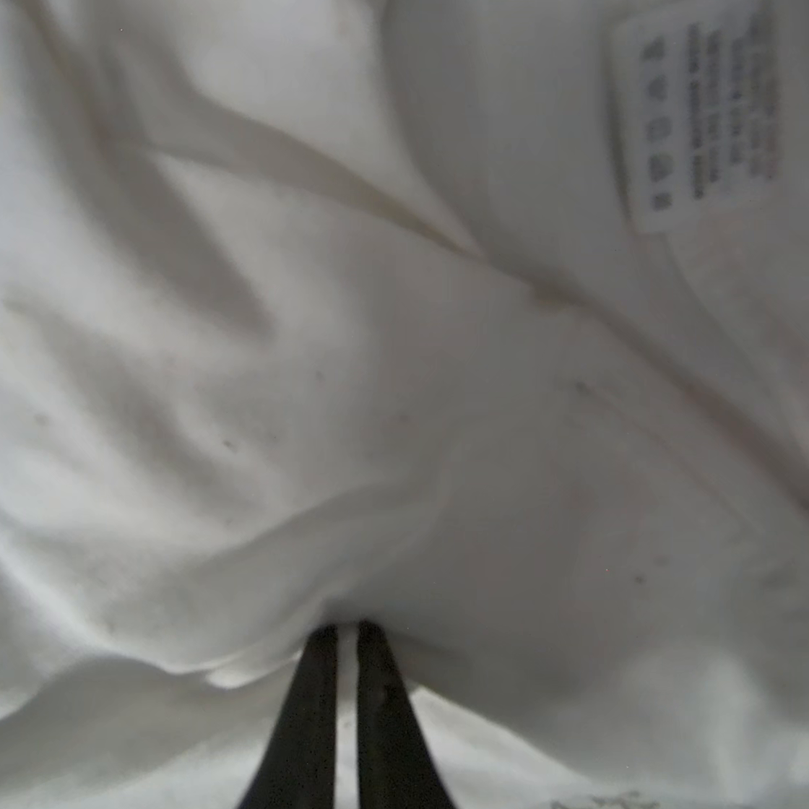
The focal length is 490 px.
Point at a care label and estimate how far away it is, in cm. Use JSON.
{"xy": [693, 53], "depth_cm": 7.5}
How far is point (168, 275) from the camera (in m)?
0.06
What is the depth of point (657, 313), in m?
0.08
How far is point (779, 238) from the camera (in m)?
0.08
